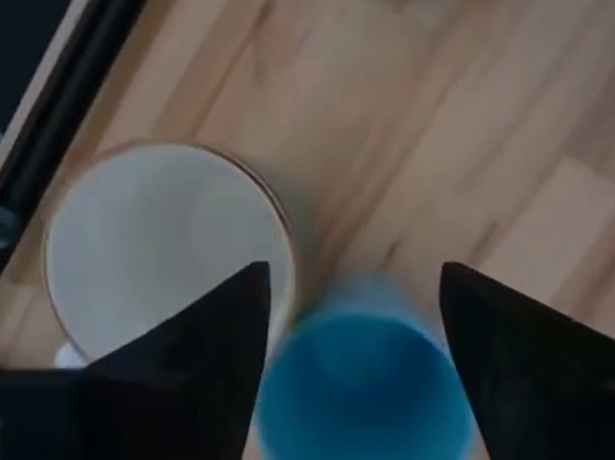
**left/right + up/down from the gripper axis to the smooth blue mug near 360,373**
right: 1.2 cm, down: 12.3 cm

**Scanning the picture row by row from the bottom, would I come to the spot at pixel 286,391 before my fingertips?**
yes

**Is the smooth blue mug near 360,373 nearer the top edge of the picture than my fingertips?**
no

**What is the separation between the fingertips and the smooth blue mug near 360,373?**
17.1 cm

